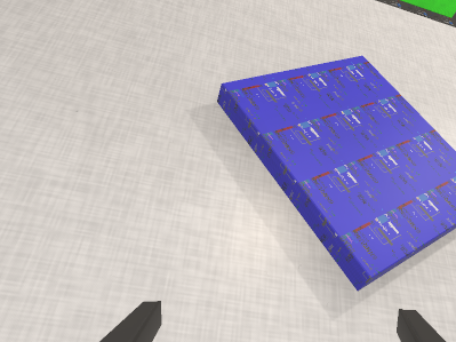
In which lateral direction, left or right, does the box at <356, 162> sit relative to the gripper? Right.
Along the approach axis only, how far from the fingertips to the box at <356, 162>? Approximately 21.3 cm.
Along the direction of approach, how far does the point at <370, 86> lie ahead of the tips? Approximately 30.6 cm.
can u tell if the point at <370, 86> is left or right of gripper Right.
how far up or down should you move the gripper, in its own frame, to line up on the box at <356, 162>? 2.2 cm up.
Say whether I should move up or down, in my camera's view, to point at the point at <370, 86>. Up.
